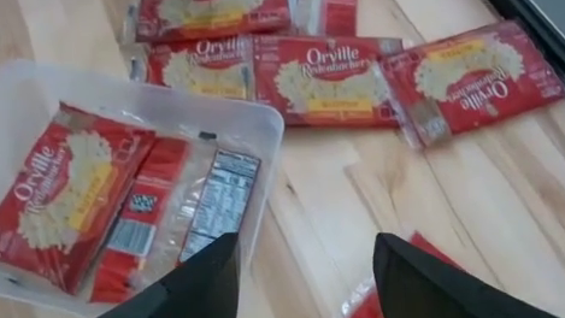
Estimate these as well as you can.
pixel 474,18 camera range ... 46 cm.
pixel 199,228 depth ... 32 cm.
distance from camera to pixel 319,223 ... 34 cm.
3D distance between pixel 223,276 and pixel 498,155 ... 37 cm.
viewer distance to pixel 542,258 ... 33 cm.
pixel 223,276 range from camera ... 8 cm.
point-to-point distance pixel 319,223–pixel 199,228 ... 10 cm.
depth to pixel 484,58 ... 41 cm.
